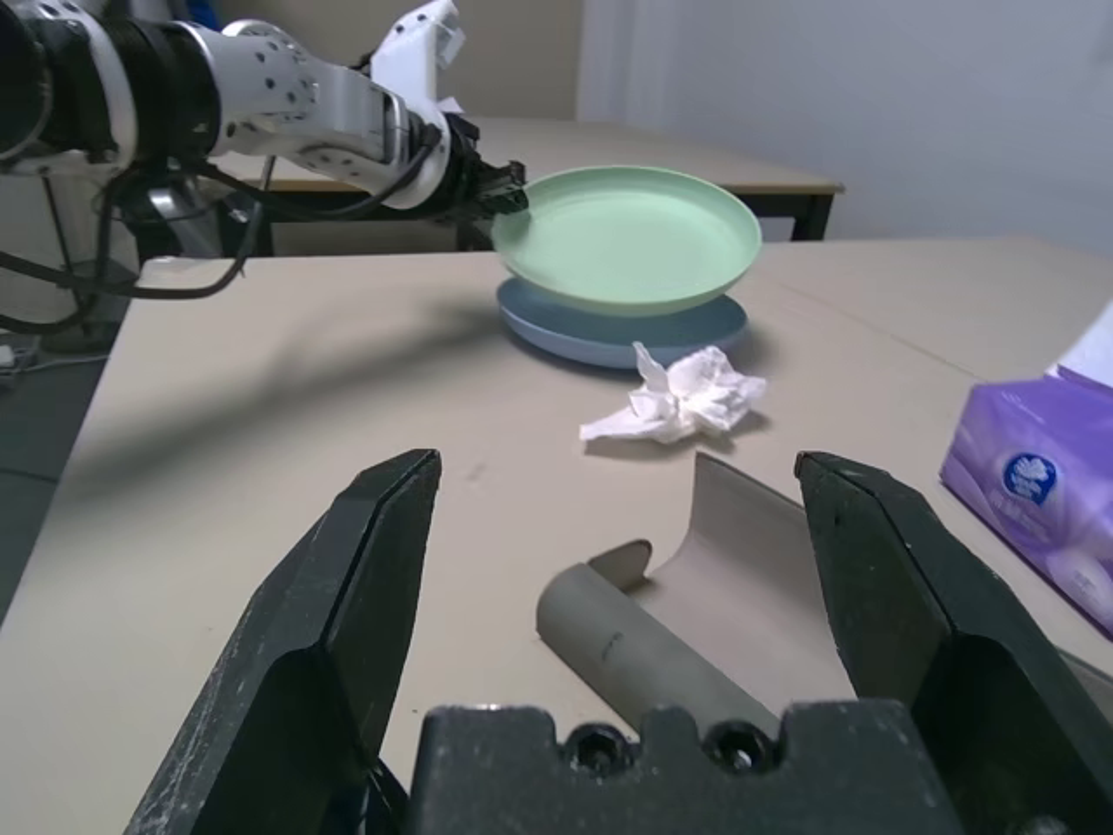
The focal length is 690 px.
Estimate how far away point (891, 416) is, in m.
0.444
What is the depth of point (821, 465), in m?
0.114
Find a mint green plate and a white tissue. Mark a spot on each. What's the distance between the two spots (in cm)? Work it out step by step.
Mint green plate: at (616, 239), depth ≈ 53.2 cm
White tissue: at (701, 395), depth ≈ 39.3 cm
Offset in the image plane ≈ 12.9 cm
Depth offset = 53.2 - 39.3 = 13.9 cm
Total distance = √(offset in the image plane² + depth offset²) = √(12.9² + 13.9²) = 19.0 cm
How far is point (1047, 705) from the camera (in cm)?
6.6
